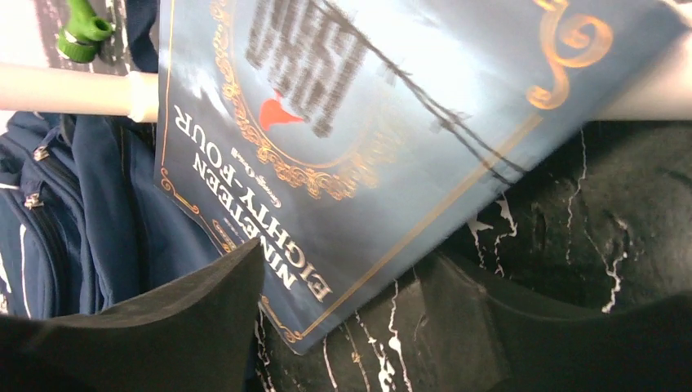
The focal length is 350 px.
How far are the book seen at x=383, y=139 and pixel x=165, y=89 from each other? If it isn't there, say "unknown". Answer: roughly 5.0 inches
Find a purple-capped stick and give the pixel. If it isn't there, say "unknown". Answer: unknown
